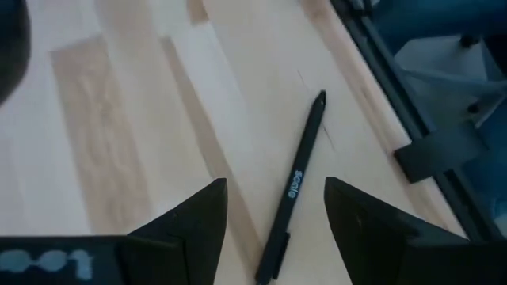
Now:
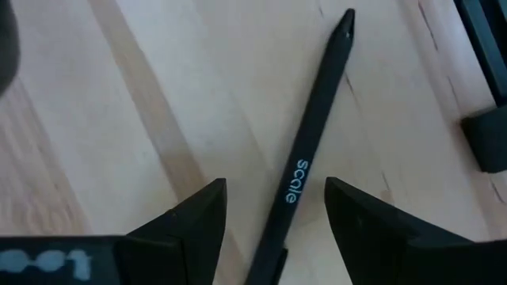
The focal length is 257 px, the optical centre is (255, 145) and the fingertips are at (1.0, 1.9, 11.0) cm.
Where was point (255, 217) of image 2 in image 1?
[269, 208]
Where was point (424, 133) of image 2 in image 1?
[372, 160]
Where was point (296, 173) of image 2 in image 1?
[295, 178]
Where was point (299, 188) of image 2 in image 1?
[297, 188]
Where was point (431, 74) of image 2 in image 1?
[372, 126]
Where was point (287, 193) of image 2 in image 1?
[289, 191]
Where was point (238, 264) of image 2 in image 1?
[255, 243]
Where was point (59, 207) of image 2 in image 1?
[139, 206]
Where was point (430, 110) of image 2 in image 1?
[374, 146]
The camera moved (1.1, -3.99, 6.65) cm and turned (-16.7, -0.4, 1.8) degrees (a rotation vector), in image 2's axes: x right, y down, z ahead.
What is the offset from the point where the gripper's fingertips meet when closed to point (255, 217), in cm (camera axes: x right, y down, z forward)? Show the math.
Match in image 1: (269, 208)
Lens distortion: small
Corrected for the turn = (269, 208) rotated by (16.7, 0.4, -1.8) degrees = (271, 131)
Parallax in y = 131 - 217 = -86 px
Pixels from centre = 131 - 145 = -14 px
Depth = (focal length * move down - pixels from centre * move ahead) / parallax = (257 * (-3.99) - (-14) * 6.65) / (-86) = (-1025.43 - (-93.1)) / (-86) = -932.33 / (-86) = 10.8 cm
Right of the camera = (x - centre x) * depth / focal length = (255 - 255) * 10.8 / 257 = 0.0 cm
Down from the camera = (y - centre y) * depth / focal length = (217 - 145) * 10.8 / 257 = 3.0 cm
Offset = (right, down, depth) - fingertips = (0.0, 3.0, 10.8) - (1.0, 1.9, 11.0) = (-1.0, 1.1, -0.2) cm
If I closed now, would that point be between the fingertips? maybe
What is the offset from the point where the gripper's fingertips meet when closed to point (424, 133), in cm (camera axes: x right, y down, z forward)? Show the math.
Match in image 1: (372, 160)
Lens distortion: small
Corrected for the turn = (372, 160) rotated by (16.7, 0.4, -1.8) degrees = (377, 80)
Parallax in y = 80 - 133 = -53 px
Pixels from centre = 80 - 145 = -65 px
Depth = (focal length * move down - pixels from centre * move ahead) / parallax = (257 * (-3.99) - (-65) * 6.65) / (-53) = (-1025.43 - (-432.25)) / (-53) = -593.18 / (-53) = 11.2 cm
Right of the camera = (x - centre x) * depth / focal length = (424 - 255) * 11.2 / 257 = 7.4 cm
Down from the camera = (y - centre y) * depth / focal length = (133 - 145) * 11.2 / 257 = -0.5 cm
Offset = (right, down, depth) - fingertips = (7.4, -0.5, 11.2) - (1.0, 1.9, 11.0) = (6.4, -2.4, 0.2) cm
If I closed now, would that point be between the fingertips? no
